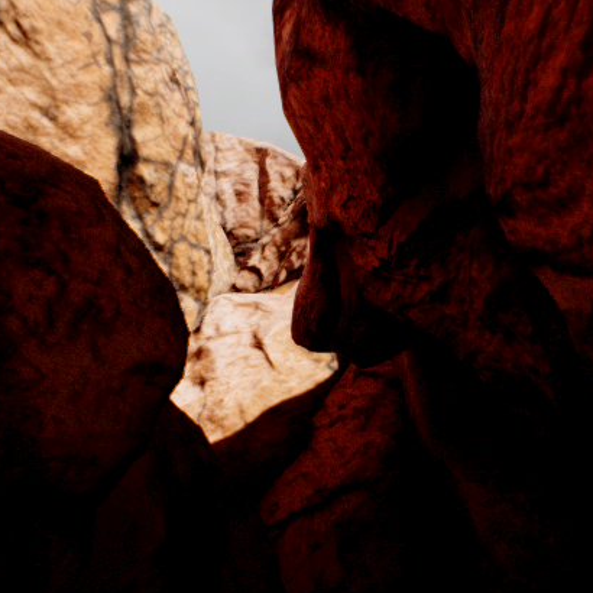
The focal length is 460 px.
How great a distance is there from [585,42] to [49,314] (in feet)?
14.6

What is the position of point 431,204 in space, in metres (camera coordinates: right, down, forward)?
(2.03, -1.37, 6.63)

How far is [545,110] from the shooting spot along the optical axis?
2.22 meters

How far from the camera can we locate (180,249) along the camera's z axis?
869 inches

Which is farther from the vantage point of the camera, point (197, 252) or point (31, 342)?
point (197, 252)

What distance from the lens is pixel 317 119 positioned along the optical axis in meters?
6.20

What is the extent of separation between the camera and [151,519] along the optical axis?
20.8 feet

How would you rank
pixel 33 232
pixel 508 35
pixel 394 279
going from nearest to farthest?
1. pixel 508 35
2. pixel 33 232
3. pixel 394 279

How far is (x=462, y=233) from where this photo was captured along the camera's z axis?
5927 millimetres

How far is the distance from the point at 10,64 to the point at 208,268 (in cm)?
1095

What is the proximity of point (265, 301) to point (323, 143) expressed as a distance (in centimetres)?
1689

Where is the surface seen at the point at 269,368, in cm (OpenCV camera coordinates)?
(-104, 305, 2042)

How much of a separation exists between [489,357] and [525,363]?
1307 millimetres

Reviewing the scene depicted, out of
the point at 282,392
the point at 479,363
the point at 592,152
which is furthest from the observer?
the point at 282,392

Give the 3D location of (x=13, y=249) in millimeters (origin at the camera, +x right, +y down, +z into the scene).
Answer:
(-2340, -408, 4202)

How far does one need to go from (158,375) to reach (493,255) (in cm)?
381

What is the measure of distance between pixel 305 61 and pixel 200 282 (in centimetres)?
1838

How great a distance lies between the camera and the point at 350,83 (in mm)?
4978

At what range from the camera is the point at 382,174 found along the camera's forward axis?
20.1ft

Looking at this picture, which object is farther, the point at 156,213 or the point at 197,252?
the point at 197,252

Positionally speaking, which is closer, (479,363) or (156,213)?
(479,363)

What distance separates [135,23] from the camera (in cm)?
2038

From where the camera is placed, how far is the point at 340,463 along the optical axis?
56.1 ft
